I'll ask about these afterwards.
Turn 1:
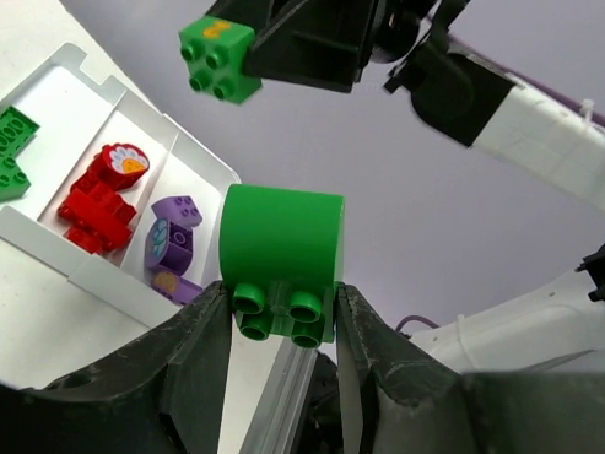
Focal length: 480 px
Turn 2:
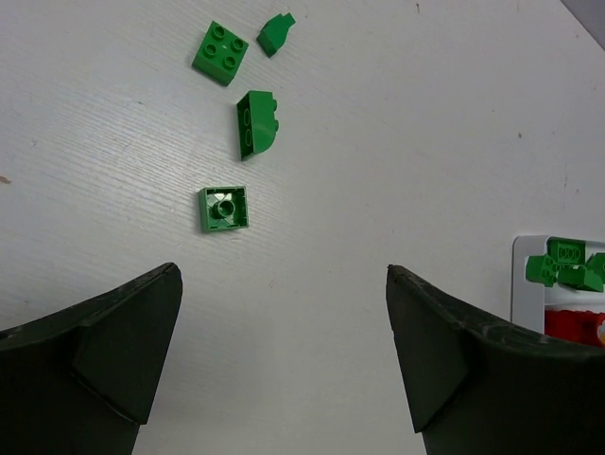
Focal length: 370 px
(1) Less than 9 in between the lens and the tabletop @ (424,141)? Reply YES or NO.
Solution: NO
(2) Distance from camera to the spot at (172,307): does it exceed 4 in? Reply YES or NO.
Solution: YES
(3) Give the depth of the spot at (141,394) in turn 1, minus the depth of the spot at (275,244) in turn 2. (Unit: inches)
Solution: -9.9 in
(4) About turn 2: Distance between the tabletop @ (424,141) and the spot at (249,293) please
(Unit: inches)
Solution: around 9.6 in
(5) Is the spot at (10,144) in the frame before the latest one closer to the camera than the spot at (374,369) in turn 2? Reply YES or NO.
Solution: NO
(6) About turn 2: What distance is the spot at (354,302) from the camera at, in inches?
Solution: around 13.8 in
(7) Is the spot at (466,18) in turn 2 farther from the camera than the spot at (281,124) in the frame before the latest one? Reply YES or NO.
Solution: NO
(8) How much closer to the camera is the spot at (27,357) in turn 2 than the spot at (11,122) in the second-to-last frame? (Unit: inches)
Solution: 15.3 in
